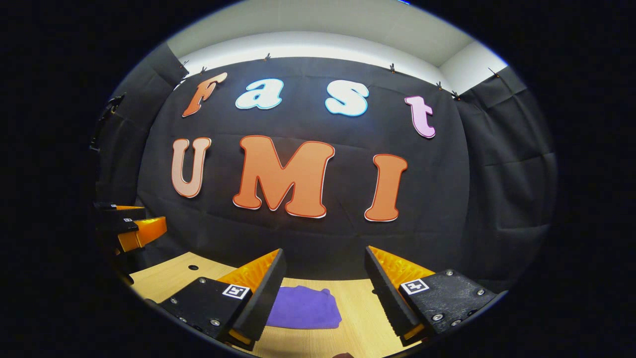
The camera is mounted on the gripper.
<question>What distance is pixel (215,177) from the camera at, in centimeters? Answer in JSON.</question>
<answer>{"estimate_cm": 54.5}</answer>
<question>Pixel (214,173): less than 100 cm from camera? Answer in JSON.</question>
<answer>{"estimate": true}</answer>
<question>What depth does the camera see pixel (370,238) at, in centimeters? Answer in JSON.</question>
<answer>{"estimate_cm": 61.7}</answer>
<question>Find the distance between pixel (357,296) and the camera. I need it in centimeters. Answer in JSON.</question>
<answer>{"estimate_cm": 50.0}</answer>
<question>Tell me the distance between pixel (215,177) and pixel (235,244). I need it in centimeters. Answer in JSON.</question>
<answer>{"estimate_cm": 33.9}</answer>
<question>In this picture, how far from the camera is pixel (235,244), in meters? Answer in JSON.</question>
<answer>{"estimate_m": 0.579}</answer>
